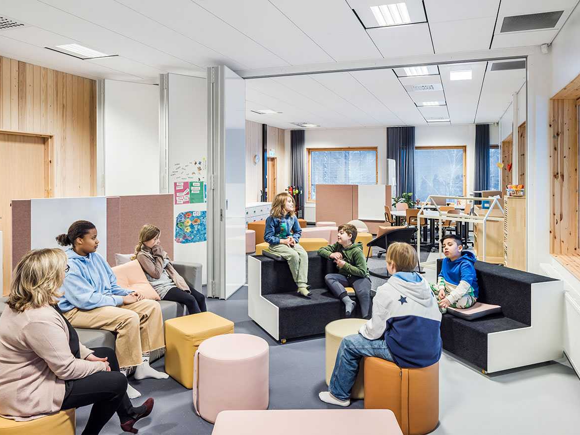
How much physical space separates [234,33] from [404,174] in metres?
8.96

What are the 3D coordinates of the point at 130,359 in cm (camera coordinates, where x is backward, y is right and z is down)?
(-322, -111, 99)

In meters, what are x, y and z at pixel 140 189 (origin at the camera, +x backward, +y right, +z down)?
(-6.58, -2.14, -0.39)

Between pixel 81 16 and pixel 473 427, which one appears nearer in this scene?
pixel 473 427

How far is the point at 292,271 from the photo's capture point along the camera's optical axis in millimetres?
4502

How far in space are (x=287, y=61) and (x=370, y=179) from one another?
8.08 meters

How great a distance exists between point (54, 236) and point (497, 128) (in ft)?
35.5

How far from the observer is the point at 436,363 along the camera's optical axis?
275cm

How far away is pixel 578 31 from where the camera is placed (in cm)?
367

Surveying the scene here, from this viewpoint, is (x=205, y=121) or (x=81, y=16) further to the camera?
(x=205, y=121)

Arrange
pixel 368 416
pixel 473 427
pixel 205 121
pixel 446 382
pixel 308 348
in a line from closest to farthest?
pixel 368 416 → pixel 473 427 → pixel 446 382 → pixel 308 348 → pixel 205 121

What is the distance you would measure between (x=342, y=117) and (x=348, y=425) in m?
9.59

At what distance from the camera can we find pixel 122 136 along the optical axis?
6398mm

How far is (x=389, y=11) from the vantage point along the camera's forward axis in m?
3.99

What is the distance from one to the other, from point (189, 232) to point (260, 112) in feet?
15.5

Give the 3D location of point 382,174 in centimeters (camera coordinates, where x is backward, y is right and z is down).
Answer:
(-1312, 258, -121)

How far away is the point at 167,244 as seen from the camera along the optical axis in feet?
19.1

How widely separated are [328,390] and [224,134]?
345cm

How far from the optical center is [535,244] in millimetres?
4871

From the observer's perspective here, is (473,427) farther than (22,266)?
Yes

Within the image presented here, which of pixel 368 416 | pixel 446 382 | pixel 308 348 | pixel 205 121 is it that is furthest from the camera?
pixel 205 121

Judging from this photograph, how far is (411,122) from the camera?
1180 centimetres

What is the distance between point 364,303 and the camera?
4361 mm
